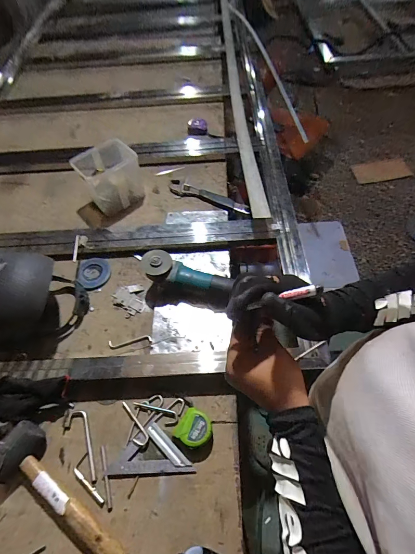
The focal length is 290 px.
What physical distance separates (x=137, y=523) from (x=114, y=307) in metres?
0.44

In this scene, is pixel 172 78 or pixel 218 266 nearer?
pixel 218 266

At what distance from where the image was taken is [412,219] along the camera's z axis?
1928mm

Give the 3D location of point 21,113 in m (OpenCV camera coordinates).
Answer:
(-0.659, -0.578, 1.032)

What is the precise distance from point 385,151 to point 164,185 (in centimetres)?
221.5

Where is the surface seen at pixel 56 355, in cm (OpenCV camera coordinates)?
(-35.1, 18.2, 68.1)

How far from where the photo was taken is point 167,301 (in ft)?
2.40

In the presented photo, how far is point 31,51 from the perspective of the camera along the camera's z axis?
131.5 cm

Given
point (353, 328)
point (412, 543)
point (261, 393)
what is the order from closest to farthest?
point (412, 543)
point (261, 393)
point (353, 328)

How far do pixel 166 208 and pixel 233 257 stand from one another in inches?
31.34

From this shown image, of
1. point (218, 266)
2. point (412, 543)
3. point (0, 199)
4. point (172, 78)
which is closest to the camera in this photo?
point (412, 543)

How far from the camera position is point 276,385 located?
339 millimetres

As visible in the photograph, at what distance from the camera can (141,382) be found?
1.994 feet

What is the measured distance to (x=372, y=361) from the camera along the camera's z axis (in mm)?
320

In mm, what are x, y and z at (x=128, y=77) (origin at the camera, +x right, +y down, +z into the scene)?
(-288, -726, 1066)

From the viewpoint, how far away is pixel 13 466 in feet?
1.74

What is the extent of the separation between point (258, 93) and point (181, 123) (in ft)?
0.94

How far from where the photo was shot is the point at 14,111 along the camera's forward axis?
40.96 inches

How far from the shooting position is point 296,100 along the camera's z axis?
145.7 centimetres

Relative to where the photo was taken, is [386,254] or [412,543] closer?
[412,543]

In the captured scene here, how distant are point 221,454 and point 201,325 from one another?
0.27 m

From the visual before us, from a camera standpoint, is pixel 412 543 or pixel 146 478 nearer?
pixel 412 543

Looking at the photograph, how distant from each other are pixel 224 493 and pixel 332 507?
1.006 feet
